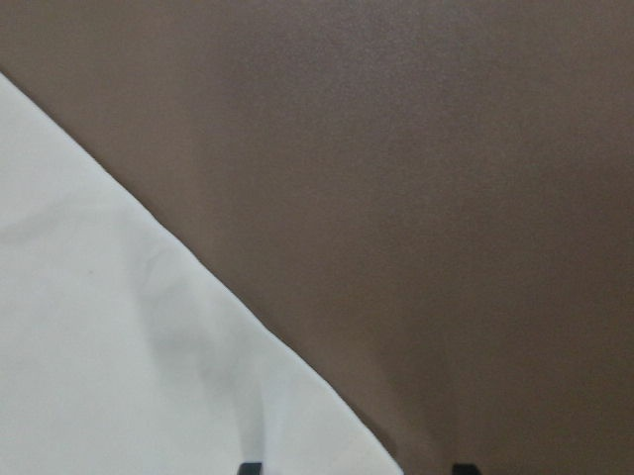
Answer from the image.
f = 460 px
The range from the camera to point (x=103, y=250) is 179 millimeters.
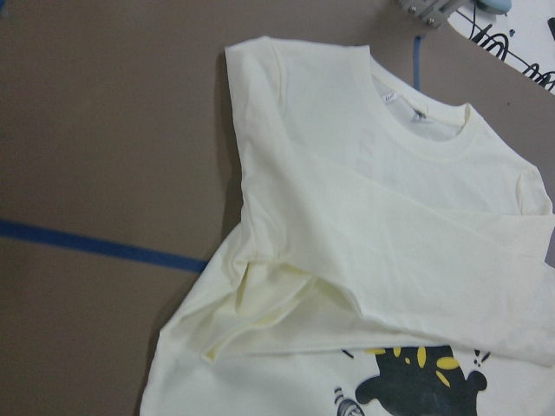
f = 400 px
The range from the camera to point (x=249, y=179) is 322 millimeters.
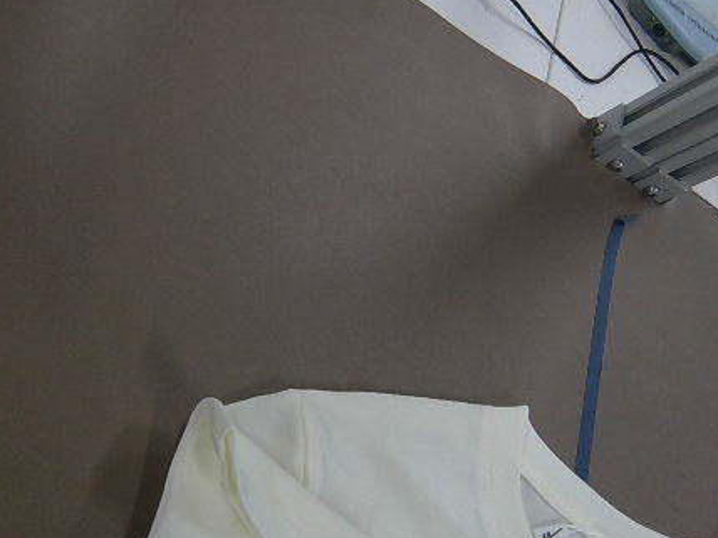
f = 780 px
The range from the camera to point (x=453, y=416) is 384 millimeters.
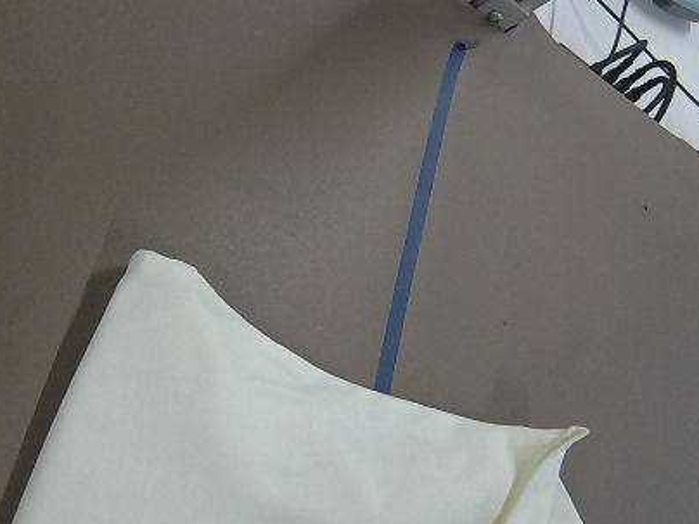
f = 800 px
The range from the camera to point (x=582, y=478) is 471 millimeters.
